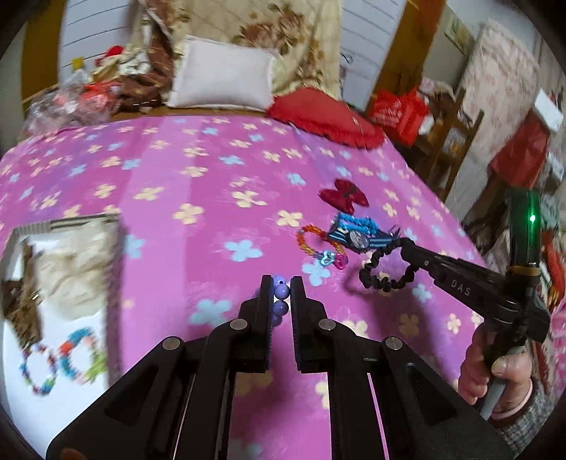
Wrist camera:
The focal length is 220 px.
Find the distance between the wooden chair at (438, 141) and the camera. Roughly is fine.
approximately 89 cm
When you look at this picture and think about how far things are from the camera, which would you say is nearer, the red bag at (400, 111) or the black scrunchie at (386, 271)?
the black scrunchie
Is the surface at (383, 114) or the surface at (275, 78) the nearer one?
the surface at (275, 78)
How far does the surface at (352, 262) lie from the point of view of this shot? Roughly is fine.
approximately 30 cm
When you look at this picture and think about how far things are from the camera, which would you say is nearer, the surface at (142, 205) or the surface at (446, 202)?
the surface at (142, 205)
If I drew a straight line from the surface at (383, 114) to the surface at (142, 205), how long would it be? Roughly is fine.
approximately 129 cm
In this photo, does the surface at (381, 355) lie less than 3.1 cm from the point the shot was taken from?
no
distance camera the surface at (248, 324)
Roughly is fine.
approximately 8 cm
